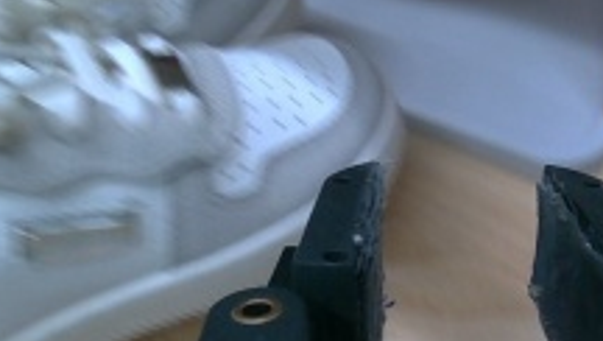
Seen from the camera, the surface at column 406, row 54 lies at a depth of 257 millimetres.
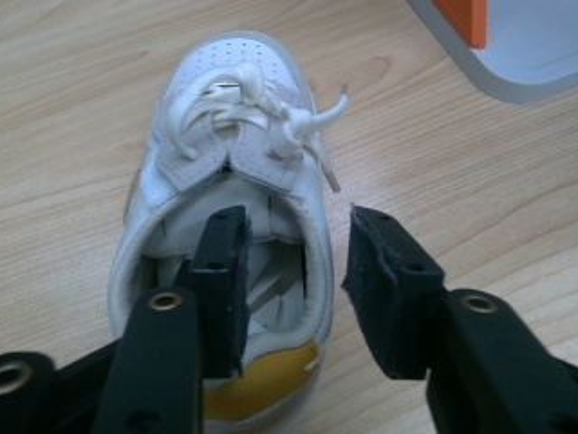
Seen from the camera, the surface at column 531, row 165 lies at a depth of 182 millimetres.
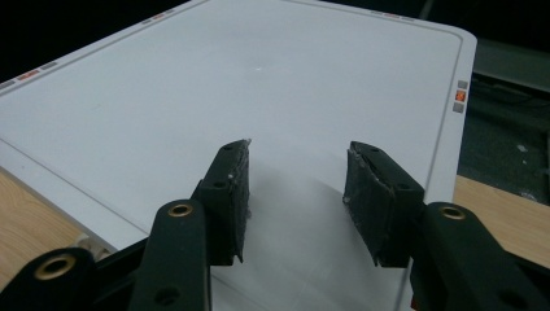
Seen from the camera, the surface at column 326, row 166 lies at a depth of 124 millimetres.
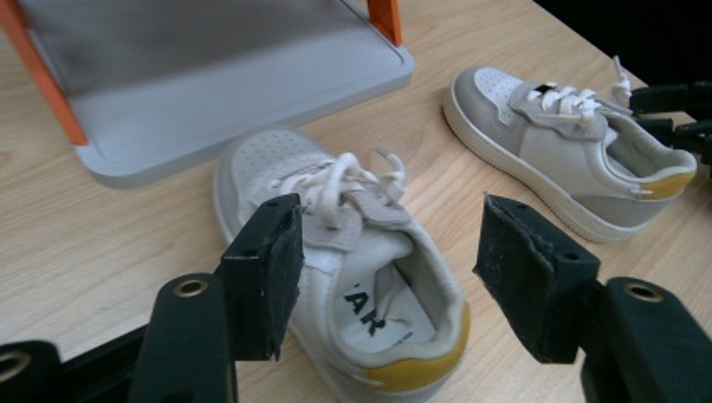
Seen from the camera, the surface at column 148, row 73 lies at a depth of 239 millimetres.
